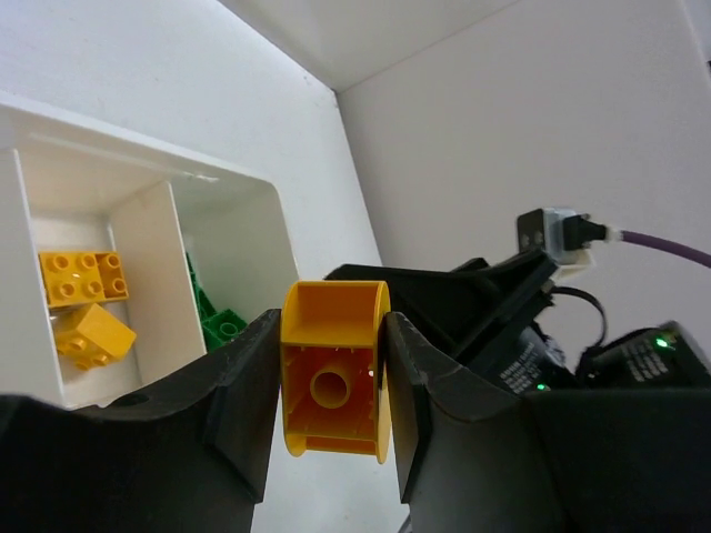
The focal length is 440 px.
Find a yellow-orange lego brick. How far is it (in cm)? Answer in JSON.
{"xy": [337, 408], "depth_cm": 13.7}
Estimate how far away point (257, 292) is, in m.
0.345
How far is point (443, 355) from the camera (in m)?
0.101
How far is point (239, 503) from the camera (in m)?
0.086
